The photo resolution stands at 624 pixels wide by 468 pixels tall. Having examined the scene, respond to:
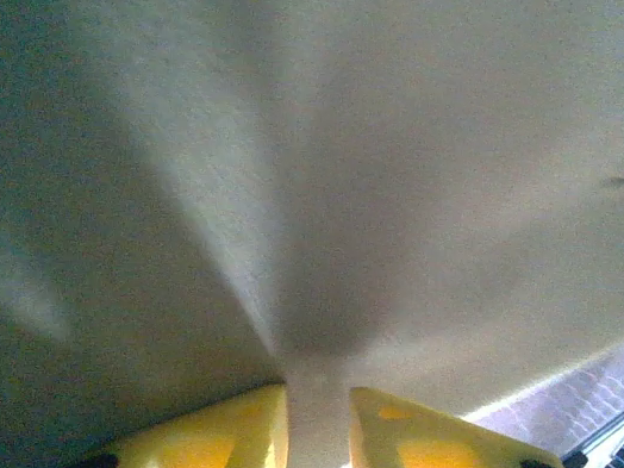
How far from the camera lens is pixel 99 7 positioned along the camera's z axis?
47 mm

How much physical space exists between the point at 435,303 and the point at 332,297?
0.098ft

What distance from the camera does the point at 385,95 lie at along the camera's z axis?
0.239ft

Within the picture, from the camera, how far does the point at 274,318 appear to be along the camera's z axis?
0.083 metres

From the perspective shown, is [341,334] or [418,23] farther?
[341,334]

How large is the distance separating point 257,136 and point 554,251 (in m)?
0.091

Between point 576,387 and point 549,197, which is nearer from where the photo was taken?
point 549,197

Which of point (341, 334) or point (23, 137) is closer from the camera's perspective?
point (23, 137)

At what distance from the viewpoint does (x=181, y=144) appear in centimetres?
6.0

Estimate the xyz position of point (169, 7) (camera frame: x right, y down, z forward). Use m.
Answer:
(-0.016, -0.025, 0.051)

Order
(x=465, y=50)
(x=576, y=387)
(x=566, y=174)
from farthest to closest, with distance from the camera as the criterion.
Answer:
(x=576, y=387) → (x=566, y=174) → (x=465, y=50)

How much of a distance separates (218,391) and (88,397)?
0.073 ft

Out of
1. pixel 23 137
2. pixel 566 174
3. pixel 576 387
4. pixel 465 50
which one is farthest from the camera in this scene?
pixel 576 387

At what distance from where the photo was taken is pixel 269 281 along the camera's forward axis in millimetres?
79

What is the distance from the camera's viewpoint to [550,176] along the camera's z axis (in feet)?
0.336

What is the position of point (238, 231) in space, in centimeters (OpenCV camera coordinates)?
(-1.1, 0.0, 7.1)

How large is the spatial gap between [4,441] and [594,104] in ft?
0.410

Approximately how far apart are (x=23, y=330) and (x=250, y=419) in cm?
3.6

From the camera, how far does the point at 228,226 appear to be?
0.070 meters

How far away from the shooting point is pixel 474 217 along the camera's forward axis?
0.097 m

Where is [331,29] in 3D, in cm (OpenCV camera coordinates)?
(0.3, -2.7, 6.2)

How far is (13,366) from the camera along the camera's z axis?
6.2 cm
